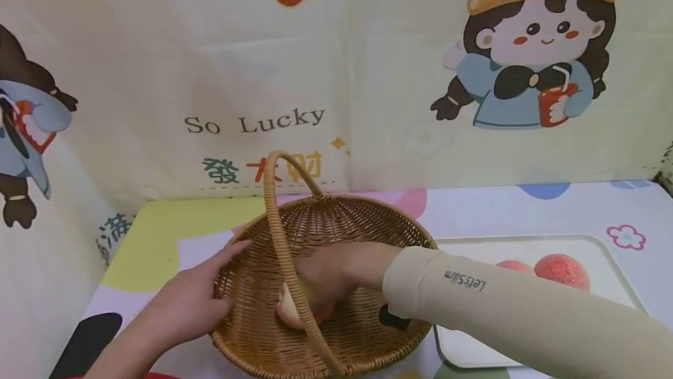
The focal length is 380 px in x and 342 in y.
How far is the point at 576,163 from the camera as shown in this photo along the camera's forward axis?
0.669 meters

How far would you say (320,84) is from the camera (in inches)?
22.47

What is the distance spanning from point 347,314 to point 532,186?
43.9 centimetres

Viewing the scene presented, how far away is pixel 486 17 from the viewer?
49.9 centimetres

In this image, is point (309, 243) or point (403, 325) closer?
point (403, 325)

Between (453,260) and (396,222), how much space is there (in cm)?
21.9

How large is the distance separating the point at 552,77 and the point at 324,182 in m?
0.430

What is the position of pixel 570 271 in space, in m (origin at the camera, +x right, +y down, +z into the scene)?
(0.316, 0.124, 0.491)

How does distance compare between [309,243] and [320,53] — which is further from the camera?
[309,243]

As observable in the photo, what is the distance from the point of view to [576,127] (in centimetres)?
61.9

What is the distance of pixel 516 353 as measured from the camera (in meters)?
0.285

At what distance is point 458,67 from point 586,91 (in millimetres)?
223

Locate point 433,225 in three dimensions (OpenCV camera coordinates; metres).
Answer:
(0.167, 0.068, 0.644)

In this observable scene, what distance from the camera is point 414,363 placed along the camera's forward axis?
19.48 inches

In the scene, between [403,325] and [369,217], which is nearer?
[403,325]

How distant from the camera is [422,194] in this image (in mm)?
716

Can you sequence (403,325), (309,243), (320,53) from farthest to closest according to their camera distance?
(309,243), (320,53), (403,325)

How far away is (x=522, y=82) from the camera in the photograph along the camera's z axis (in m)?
0.556

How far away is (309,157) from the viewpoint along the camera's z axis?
2.186 feet

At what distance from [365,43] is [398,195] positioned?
1.059 feet

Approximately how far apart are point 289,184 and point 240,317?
0.271m

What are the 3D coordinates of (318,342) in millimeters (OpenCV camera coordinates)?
(-14, 139, 325)

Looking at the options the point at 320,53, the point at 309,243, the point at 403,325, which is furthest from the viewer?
the point at 309,243
